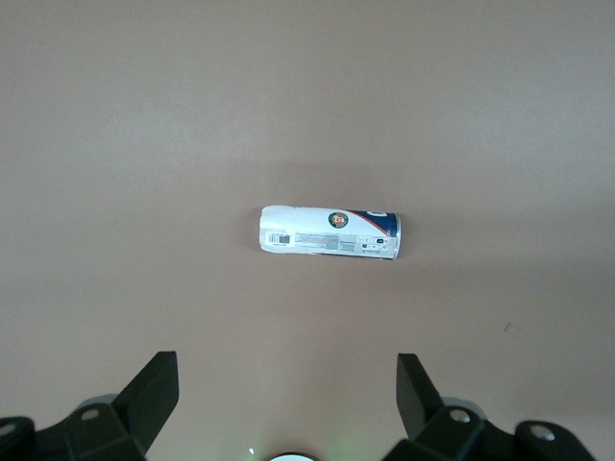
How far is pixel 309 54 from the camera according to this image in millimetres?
581

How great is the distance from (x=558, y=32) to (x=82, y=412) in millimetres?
745

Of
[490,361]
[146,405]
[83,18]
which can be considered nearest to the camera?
[146,405]

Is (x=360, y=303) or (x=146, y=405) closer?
(x=146, y=405)

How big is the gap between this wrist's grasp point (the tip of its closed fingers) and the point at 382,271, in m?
0.495

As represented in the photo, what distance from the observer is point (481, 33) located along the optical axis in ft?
1.882

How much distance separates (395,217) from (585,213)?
0.337m

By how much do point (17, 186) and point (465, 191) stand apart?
2.455 ft

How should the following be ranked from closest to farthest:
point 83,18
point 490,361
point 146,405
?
point 146,405
point 83,18
point 490,361

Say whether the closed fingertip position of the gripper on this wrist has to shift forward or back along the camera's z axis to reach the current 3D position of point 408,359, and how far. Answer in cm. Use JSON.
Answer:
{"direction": "back", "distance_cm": 2.1}

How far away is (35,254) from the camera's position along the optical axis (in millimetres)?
639

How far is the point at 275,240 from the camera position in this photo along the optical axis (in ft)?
1.826

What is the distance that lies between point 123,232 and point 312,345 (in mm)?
381

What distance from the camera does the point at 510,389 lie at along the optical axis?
2.217ft

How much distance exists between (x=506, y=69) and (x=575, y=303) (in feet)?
1.369

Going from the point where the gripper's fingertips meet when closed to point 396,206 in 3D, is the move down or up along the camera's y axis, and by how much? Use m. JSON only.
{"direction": "up", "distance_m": 0.108}

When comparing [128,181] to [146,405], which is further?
[128,181]

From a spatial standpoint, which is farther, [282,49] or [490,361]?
[490,361]

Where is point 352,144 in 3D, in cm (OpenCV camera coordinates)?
(6.8, -14.6, 60.5)

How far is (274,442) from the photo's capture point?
0.698 metres

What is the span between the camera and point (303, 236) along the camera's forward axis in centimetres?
55.7

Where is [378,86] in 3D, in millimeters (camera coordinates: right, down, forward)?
(107, -234, 589)

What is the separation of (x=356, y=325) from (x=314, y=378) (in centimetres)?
12.7

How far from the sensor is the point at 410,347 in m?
0.663

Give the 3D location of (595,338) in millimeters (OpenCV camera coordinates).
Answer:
(507, 185, 658)

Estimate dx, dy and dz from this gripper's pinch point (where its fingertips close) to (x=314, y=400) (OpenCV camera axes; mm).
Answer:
(18, 244, 518)

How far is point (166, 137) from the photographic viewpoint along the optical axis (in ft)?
1.982
